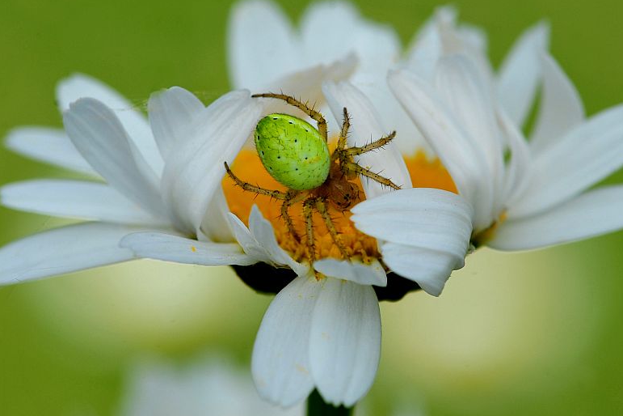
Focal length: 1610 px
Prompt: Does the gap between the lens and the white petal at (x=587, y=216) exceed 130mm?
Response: No

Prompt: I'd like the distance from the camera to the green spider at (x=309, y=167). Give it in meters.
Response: Approximately 0.099m

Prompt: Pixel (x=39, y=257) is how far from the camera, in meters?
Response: Approximately 0.098m

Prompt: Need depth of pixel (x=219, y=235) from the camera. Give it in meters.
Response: Approximately 0.099m

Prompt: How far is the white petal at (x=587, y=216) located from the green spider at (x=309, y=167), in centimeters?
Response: Approximately 1.8cm

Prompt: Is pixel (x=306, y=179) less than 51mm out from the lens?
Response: No

